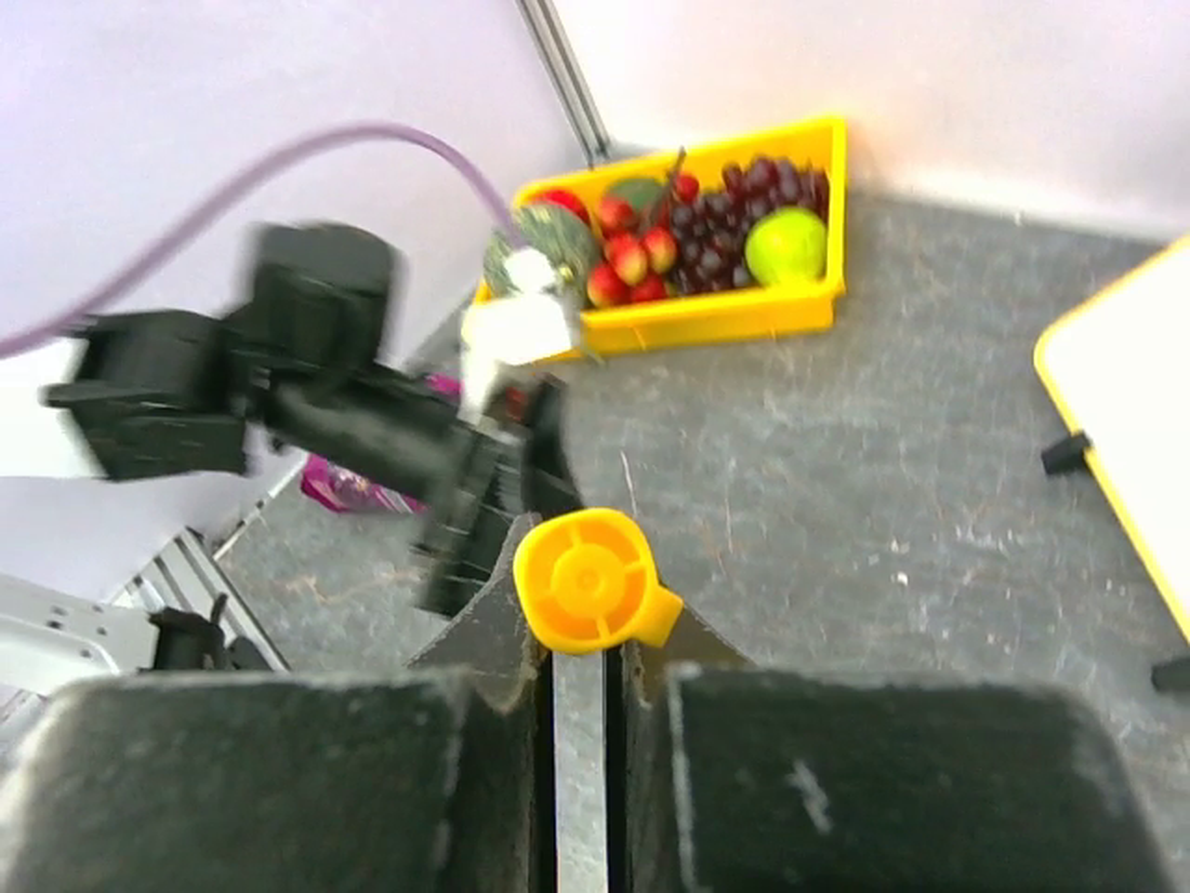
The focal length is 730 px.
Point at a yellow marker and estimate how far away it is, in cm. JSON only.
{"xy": [584, 572], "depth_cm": 9.0}
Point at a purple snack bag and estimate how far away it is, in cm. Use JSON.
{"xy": [337, 488], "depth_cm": 69.7}
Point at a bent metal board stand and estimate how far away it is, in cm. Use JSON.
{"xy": [1112, 361], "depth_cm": 47.1}
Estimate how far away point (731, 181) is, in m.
0.73
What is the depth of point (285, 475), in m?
0.89
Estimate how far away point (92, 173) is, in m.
0.65
